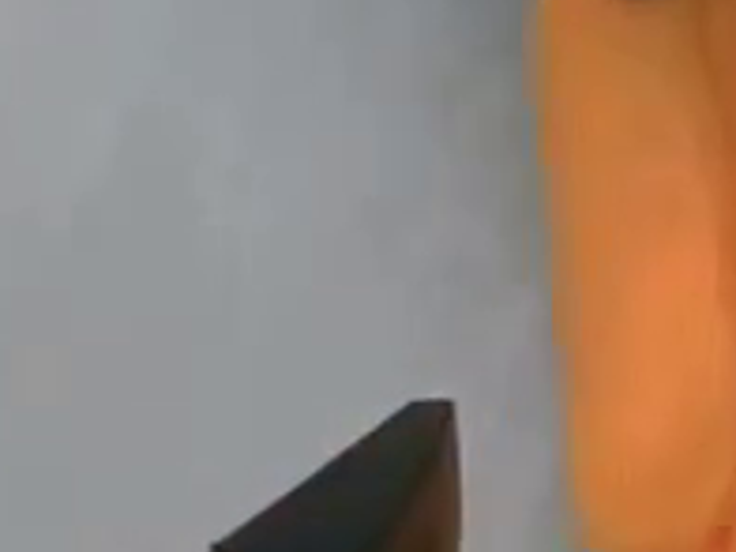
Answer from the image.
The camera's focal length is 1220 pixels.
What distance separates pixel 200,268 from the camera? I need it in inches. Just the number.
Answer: 9.2
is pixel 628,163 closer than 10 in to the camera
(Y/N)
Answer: Y
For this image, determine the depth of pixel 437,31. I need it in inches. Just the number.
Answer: 9.4
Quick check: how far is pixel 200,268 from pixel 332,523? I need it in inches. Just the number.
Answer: 6.2
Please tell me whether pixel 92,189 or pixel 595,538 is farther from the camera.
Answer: pixel 92,189
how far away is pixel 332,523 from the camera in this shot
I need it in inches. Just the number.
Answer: 3.2
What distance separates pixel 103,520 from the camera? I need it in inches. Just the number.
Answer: 8.9
